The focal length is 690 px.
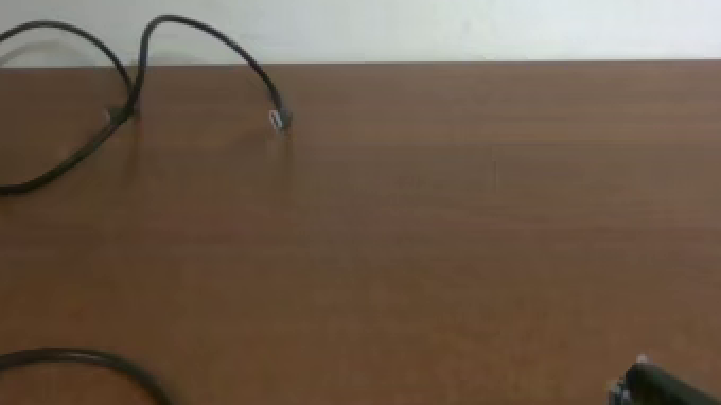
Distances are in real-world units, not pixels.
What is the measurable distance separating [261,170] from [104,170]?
107 mm

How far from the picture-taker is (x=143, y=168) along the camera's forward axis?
0.460 m

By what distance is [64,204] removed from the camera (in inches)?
16.56

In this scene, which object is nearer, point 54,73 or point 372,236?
point 372,236

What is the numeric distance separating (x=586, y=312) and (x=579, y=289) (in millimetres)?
17

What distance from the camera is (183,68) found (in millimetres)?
597

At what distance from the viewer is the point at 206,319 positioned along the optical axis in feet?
1.134

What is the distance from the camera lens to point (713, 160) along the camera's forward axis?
0.494 metres

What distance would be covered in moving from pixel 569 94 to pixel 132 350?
1.336 feet

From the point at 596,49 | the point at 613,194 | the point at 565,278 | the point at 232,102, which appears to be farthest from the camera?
the point at 596,49

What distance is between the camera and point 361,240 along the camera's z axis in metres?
0.403

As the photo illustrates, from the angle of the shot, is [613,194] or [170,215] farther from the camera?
[613,194]

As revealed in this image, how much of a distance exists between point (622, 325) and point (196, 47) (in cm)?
42.0

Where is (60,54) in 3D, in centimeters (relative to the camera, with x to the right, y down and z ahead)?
(-27.2, -13.4, 59.4)

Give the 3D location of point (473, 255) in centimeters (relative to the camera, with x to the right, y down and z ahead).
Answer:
(6.2, 2.9, 39.6)

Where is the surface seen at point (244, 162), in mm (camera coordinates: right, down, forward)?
(-80, -28, 470)

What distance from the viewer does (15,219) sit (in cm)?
40.6

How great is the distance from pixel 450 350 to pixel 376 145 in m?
0.197

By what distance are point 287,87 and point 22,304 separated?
29.1 centimetres

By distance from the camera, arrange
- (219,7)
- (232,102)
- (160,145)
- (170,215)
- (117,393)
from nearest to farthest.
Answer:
1. (117,393)
2. (170,215)
3. (160,145)
4. (232,102)
5. (219,7)

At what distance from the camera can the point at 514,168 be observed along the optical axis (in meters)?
0.477

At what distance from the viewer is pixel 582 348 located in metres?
0.341

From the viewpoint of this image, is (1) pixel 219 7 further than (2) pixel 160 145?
Yes
